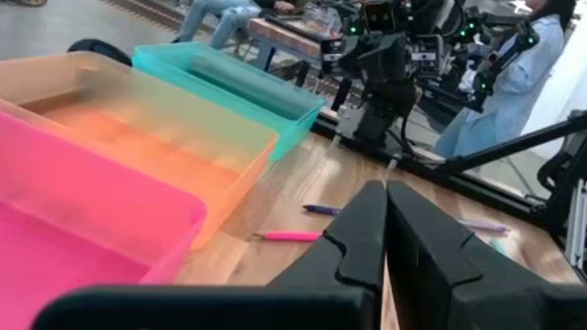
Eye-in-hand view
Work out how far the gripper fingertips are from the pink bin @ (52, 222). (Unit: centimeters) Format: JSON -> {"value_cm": 33}
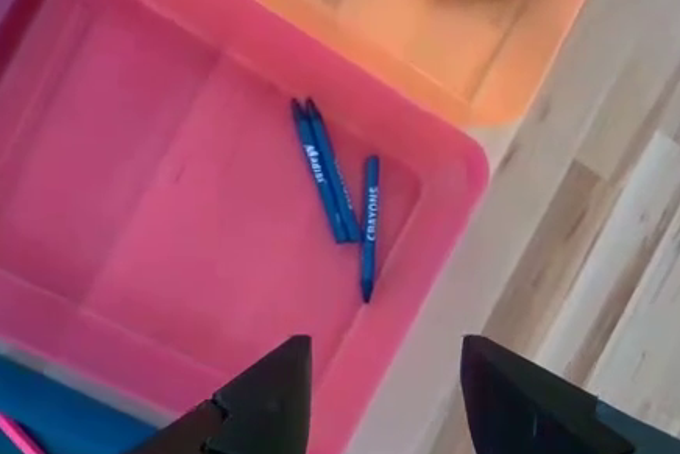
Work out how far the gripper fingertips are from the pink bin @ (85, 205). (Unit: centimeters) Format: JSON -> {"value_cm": 24}
